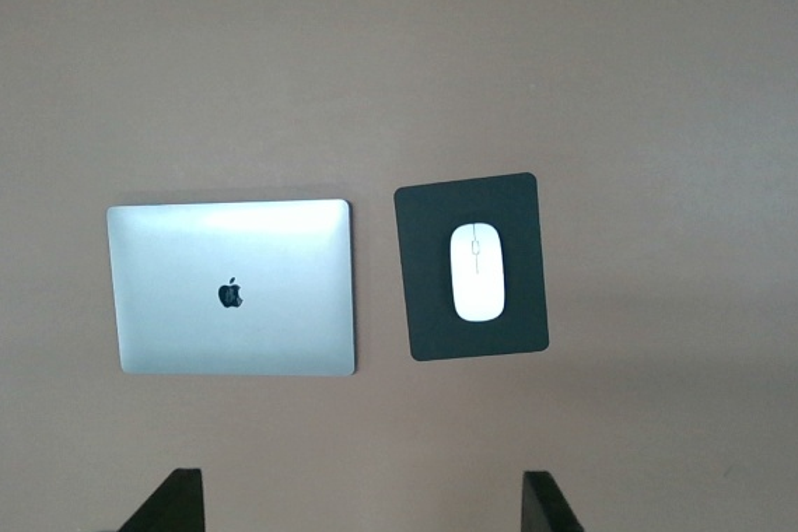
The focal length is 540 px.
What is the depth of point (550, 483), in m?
0.142
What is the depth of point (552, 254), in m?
0.626
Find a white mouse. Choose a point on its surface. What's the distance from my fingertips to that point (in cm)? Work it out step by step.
Where the fingertips would meet: pixel (362, 499), depth ≈ 16.4 cm
White mouse: pixel (478, 263), depth ≈ 62.8 cm
Forward = object depth - fingertip depth = 62.8 - 16.4 = 46.4 cm
Right of the fingertips ≈ 10.5 cm
Down from the fingertips ≈ -9.8 cm
Straight-line distance = √(forward² + right² + down²) = √(46.4² + 10.5² + (-9.8)²) = 48.6 cm
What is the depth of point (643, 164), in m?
0.603
